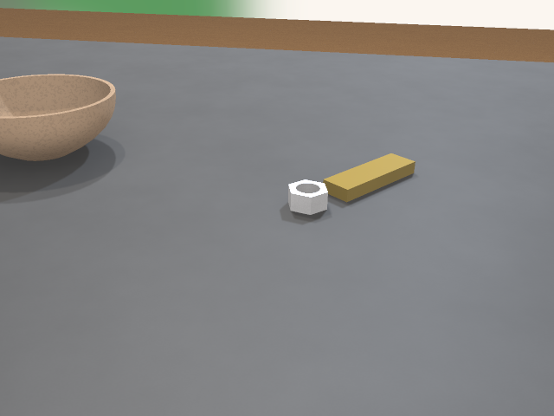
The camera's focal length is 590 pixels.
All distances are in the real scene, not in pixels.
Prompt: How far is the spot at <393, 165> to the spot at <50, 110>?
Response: 31 centimetres

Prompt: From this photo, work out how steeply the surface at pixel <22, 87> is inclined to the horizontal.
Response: 80°

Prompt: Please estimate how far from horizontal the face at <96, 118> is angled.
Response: 77°

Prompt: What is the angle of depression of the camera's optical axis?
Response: 27°

